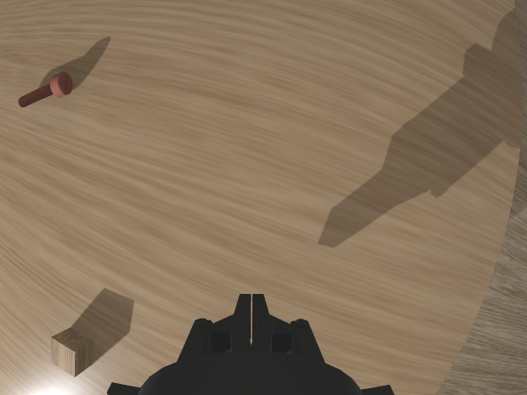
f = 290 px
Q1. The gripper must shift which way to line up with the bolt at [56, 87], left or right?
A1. Left.

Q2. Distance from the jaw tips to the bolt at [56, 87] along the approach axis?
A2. About 5.9 cm.

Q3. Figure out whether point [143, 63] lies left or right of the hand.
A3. Left.

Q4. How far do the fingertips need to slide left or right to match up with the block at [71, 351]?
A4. Left: 12.2 cm.

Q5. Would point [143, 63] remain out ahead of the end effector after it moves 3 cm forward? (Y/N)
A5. Y.

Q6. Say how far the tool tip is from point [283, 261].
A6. About 3.3 cm.

